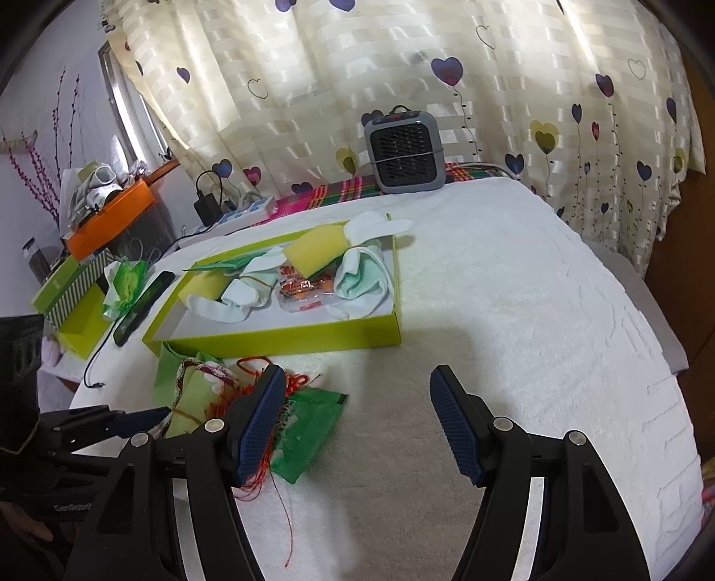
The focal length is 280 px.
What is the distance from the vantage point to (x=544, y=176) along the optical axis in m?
0.465

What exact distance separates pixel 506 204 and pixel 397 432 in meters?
0.308

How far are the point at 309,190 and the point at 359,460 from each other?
558mm

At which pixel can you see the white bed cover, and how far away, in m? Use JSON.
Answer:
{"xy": [513, 313], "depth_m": 0.189}

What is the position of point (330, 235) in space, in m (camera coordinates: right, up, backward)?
(-0.020, 0.053, -0.225)

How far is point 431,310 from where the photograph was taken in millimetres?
216

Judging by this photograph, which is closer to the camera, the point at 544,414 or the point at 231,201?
the point at 544,414

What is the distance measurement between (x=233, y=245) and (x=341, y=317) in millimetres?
305

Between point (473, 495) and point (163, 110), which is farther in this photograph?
point (163, 110)

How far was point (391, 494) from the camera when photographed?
0.122 m

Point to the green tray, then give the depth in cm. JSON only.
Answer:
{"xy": [277, 335], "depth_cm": 19.8}

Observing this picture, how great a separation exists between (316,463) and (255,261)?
0.210 m

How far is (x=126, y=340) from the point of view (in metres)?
0.324

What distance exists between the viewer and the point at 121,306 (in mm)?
386

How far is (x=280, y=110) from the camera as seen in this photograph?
1.455 feet

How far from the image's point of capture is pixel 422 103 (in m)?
0.424

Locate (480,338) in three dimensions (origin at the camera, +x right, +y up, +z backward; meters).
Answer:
(0.090, -0.028, -0.183)

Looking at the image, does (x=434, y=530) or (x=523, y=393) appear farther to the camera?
(x=523, y=393)

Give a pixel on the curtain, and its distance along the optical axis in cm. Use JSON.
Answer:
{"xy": [339, 90], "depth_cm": 41.0}

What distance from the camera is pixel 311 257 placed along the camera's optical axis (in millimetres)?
225
